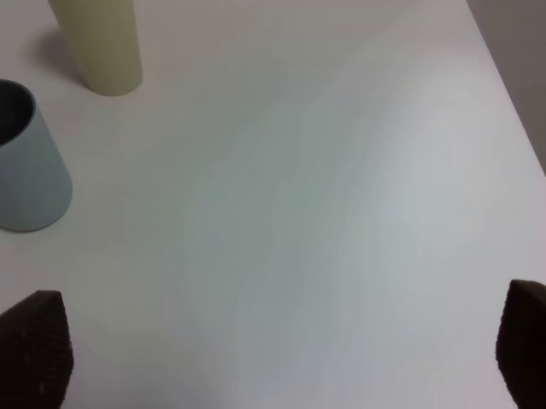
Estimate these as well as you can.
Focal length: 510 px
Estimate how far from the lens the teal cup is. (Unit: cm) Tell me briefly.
Around 29.7 centimetres.

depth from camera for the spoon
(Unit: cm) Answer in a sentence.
I don't see a spoon.

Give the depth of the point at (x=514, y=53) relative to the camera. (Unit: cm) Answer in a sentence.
The camera is 59.7 centimetres from the point at (x=514, y=53).

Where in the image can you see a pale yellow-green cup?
(x=99, y=42)

